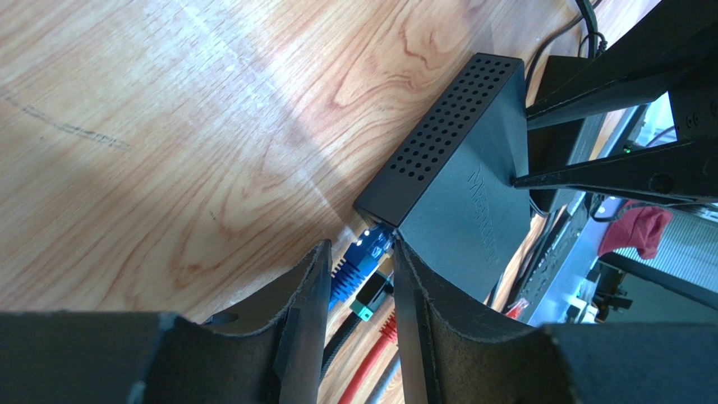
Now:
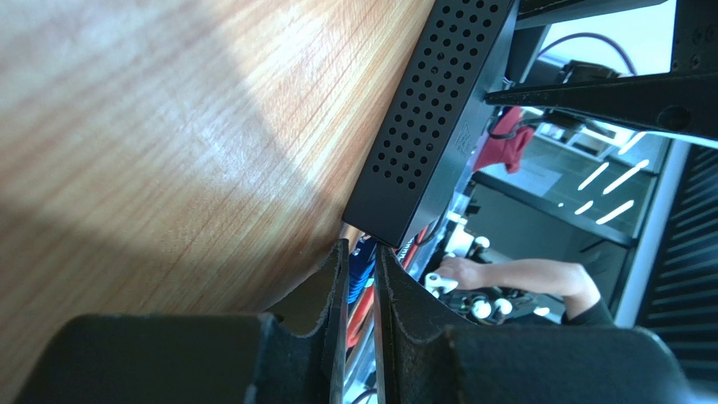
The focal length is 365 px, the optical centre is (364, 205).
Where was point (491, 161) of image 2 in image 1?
[618, 245]
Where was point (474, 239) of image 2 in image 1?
hidden
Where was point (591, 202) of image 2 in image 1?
out of view
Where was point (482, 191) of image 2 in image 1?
[634, 282]
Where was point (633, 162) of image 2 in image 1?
out of view
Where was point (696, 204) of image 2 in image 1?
out of view
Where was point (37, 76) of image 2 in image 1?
[320, 206]
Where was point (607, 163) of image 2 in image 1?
out of view
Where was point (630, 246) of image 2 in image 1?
out of view
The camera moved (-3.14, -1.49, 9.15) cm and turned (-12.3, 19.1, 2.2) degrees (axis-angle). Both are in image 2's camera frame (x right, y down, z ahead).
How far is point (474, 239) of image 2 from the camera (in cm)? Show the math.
In image 1: hidden, so can't triangulate
Estimated depth ≈ 120.9 cm
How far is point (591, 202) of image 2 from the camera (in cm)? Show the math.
In image 1: out of view, so can't triangulate
Estimated depth ≈ 410.6 cm
